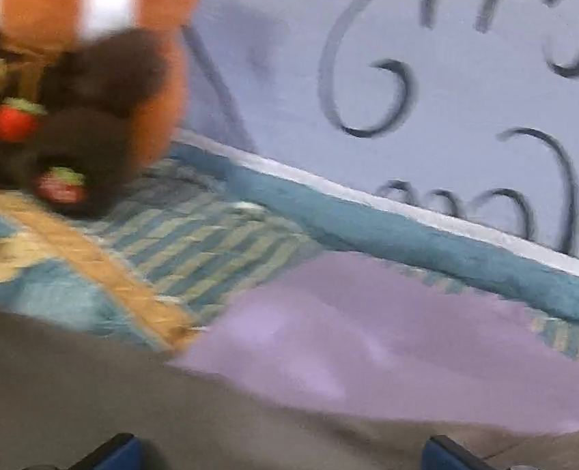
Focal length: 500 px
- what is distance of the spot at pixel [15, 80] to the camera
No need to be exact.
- 27 centimeters.
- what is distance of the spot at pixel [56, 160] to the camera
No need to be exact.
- 27 centimeters.
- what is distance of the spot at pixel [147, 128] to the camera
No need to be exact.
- 31 centimeters.
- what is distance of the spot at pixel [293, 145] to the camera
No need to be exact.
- 38 centimeters.
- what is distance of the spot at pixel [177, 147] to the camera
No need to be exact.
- 39 centimeters.
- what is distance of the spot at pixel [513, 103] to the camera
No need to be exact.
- 31 centimeters.
